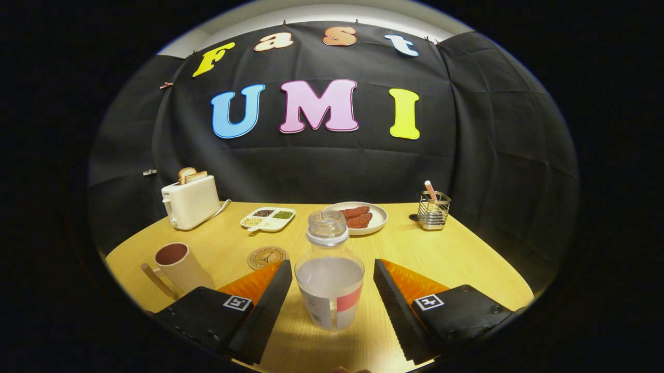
Prompt: In terms of distance to the camera, which is greater: the point at x=250, y=221 or the point at x=391, y=158?
Response: The point at x=391, y=158.

Prompt: Please identify which of the point at x=369, y=146 and the point at x=365, y=253 is nearest the camera.
Response: The point at x=365, y=253.

Prompt: Of the point at x=280, y=226 and the point at x=335, y=205, which has the smaller depth?
Response: The point at x=280, y=226.

Prompt: Distance of the point at x=266, y=152 from the lens? Don't use digits.
Response: Sixty-seven centimetres.

Prompt: need distance the point at x=250, y=221 to the point at x=280, y=226
Don't use digits.
Response: Ten centimetres.

